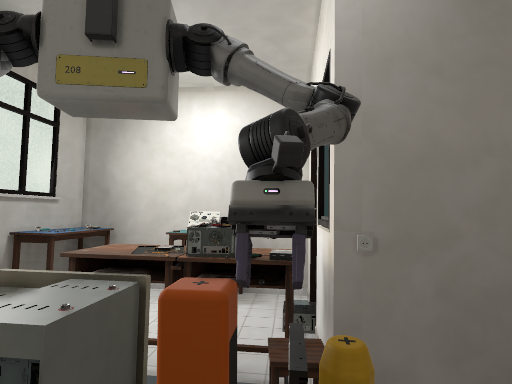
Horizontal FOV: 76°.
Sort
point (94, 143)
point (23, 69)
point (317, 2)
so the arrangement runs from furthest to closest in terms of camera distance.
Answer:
point (94, 143), point (23, 69), point (317, 2)

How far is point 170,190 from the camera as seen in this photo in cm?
466.1

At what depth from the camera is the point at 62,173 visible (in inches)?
172.10

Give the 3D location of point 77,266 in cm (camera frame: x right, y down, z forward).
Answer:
(-111.6, 46.6, 203.5)

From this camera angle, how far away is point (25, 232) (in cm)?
353.9

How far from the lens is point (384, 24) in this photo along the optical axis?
1833 mm

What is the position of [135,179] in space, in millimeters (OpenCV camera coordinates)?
(-1751, -182, 4729)

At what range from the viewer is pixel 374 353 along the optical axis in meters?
1.73

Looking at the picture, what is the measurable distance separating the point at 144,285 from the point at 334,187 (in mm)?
1512

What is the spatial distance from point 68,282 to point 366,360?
0.37 metres

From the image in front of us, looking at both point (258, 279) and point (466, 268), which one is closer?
point (466, 268)

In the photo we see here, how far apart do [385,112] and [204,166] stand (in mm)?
3179

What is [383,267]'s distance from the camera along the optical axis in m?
1.75

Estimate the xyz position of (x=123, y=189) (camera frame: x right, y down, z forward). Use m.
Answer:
(-1.929, -0.036, 4.739)

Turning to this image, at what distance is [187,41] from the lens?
0.78 m

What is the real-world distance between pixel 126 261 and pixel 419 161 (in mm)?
2143

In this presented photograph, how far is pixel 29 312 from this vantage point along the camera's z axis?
0.29 meters

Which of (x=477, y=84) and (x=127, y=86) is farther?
(x=477, y=84)

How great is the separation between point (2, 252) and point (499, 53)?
459.1cm

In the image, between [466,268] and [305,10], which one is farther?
[305,10]

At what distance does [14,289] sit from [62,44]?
0.60 m

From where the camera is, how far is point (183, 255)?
1.98 metres

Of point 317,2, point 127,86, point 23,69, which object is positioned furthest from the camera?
point 23,69
